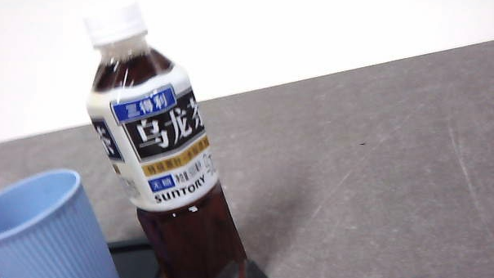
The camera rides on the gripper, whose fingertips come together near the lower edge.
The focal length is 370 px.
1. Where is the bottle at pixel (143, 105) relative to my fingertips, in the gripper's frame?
0.049 m left, then 0.042 m up, then 0.082 m forward
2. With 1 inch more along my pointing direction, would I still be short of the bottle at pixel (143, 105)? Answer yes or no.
Yes
